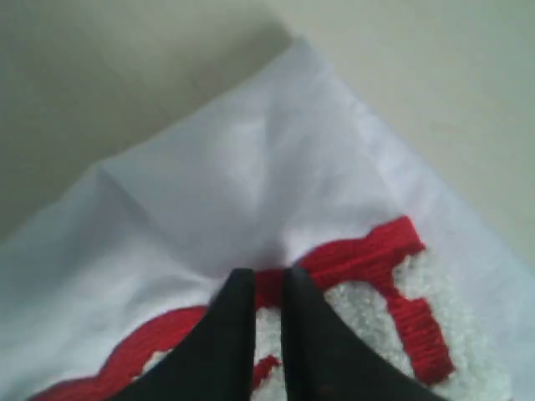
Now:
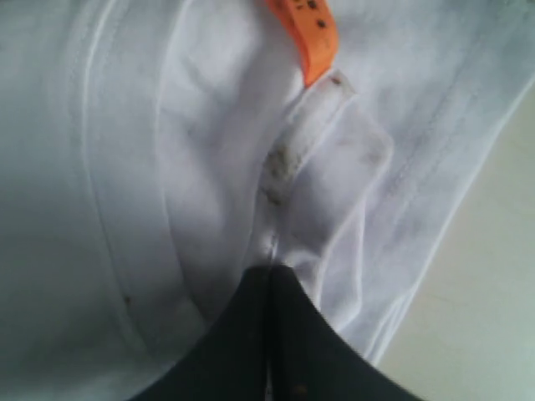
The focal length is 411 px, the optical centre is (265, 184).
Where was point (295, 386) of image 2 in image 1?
on the gripper
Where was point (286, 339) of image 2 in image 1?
on the gripper
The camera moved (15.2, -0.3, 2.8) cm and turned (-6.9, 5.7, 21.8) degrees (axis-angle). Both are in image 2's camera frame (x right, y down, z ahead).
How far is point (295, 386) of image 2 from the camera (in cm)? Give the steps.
Same point in image 1: it moves with the camera, so can't triangulate
Depth ≈ 6.4 cm
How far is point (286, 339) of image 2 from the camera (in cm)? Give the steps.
Same point in image 1: it moves with the camera, so can't triangulate
Depth ≈ 8.0 cm
